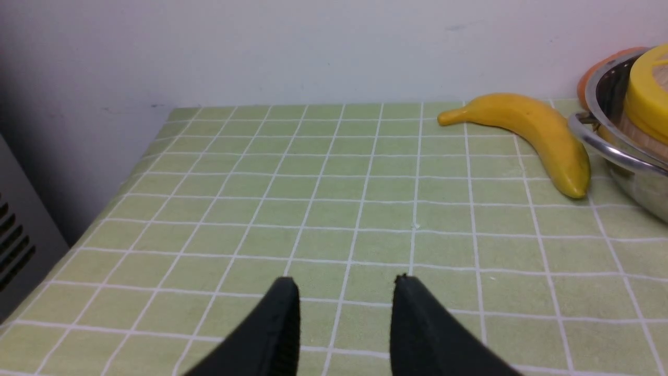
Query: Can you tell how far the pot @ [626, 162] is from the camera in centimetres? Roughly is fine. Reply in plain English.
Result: The distance between the lens and the pot @ [626, 162] is 31 cm.
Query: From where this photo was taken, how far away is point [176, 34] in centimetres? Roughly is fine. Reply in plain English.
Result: From the look of it, point [176, 34] is 54 cm from the camera.
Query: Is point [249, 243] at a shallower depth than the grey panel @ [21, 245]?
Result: yep
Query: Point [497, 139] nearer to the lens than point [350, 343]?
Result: nope
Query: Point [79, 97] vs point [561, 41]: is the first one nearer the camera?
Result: nope
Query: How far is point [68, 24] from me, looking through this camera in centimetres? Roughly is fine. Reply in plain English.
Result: The photo places point [68, 24] at a depth of 55 cm.
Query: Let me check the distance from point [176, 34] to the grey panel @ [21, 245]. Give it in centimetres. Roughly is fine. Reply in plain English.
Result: From point [176, 34] to the grey panel @ [21, 245] it is 31 cm.
